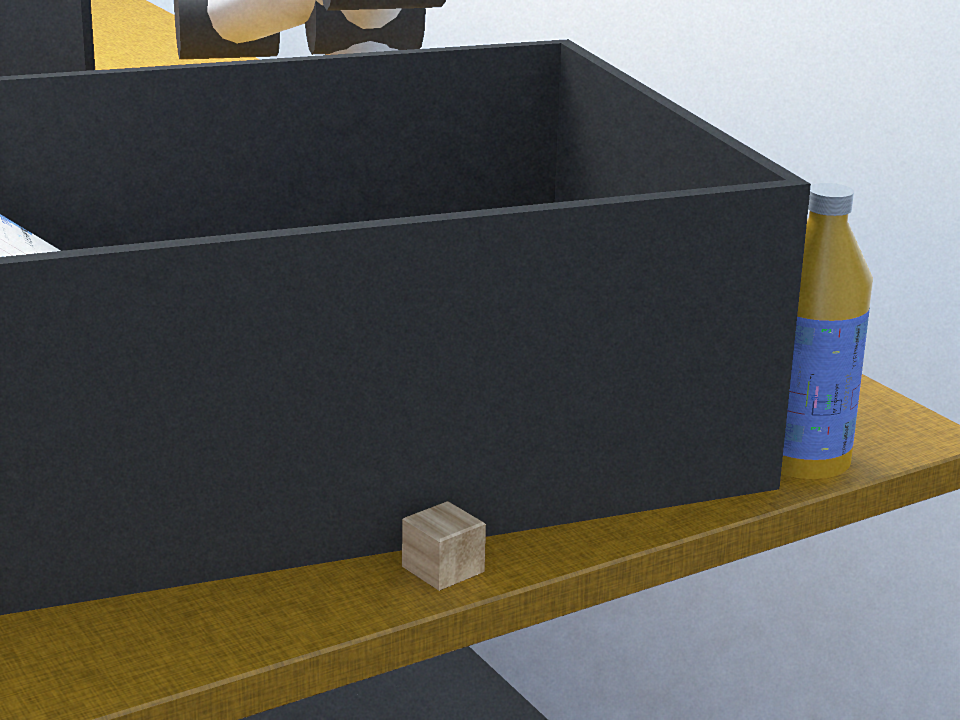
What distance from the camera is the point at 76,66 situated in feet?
5.016

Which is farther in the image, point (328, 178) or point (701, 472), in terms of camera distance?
point (328, 178)

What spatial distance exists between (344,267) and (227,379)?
9.5cm

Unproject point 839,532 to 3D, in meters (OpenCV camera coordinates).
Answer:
(0.366, 0.176, 1.791)

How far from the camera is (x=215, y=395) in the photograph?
40.66 inches

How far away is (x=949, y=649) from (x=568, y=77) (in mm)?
679

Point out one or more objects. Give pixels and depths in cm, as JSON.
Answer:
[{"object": "bottle", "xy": [827, 340], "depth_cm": 118.1}]

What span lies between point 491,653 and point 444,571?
1.458m

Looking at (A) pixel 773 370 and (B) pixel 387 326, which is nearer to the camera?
(B) pixel 387 326

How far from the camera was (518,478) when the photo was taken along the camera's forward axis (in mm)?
1130

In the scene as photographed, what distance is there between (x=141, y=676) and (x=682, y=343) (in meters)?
0.400

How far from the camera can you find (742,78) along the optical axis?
178.2cm

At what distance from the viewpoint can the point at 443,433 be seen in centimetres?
109.7

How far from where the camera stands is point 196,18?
6.043 feet

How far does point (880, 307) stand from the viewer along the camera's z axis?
1.674 meters

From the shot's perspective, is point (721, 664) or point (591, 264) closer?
point (591, 264)

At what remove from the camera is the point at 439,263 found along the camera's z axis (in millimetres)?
1050

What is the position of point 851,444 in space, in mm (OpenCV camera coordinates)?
(260, 59, 1232)
